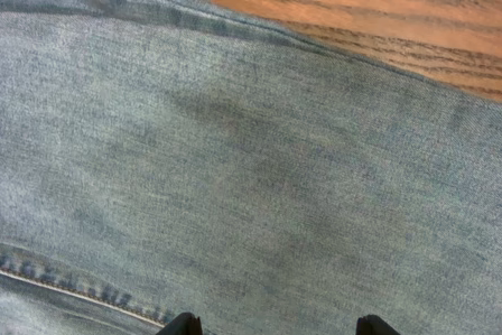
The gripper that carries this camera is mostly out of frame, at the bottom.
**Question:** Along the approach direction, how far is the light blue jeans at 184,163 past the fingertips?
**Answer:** 0.118 metres

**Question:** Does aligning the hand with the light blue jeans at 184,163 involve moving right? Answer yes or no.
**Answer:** No

